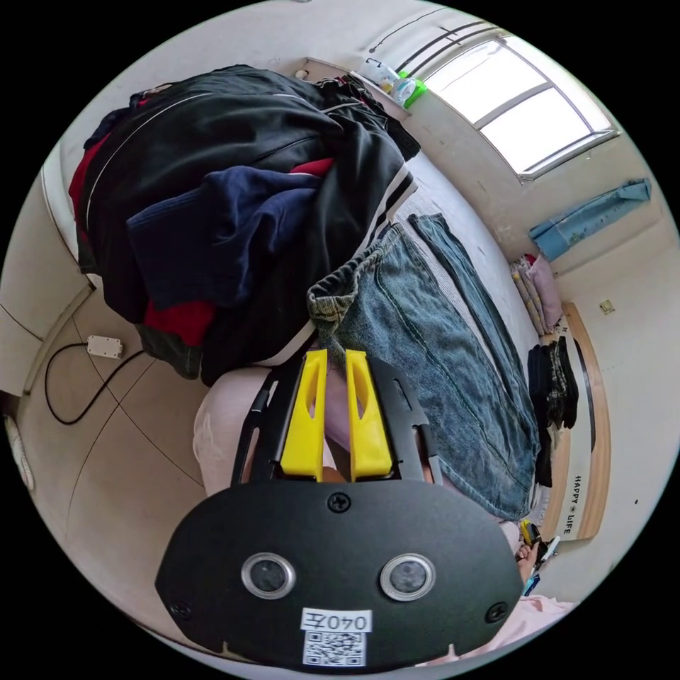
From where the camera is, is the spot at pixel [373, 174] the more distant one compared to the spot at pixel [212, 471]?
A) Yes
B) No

A

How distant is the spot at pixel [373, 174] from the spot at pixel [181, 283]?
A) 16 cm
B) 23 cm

B

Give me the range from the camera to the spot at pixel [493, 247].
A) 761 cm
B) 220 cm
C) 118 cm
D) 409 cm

C

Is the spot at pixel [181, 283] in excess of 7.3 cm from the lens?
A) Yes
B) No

A

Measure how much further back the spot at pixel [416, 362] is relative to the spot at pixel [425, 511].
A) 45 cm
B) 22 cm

B

